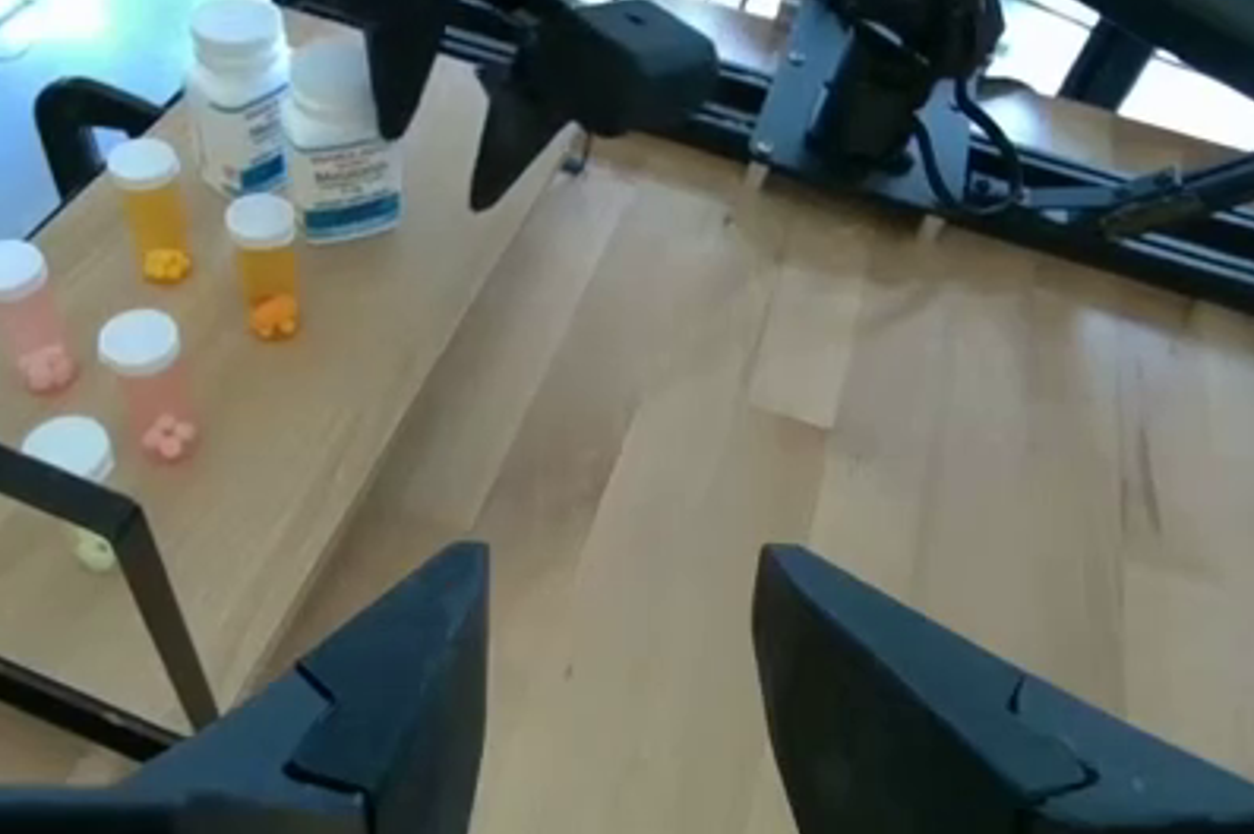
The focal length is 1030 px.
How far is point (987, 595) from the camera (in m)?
0.452
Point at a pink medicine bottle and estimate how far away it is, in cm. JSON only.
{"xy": [4, 270], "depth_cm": 37.0}
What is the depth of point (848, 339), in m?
0.544
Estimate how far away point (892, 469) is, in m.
0.492
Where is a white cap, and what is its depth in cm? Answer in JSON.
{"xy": [137, 336], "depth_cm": 35.5}
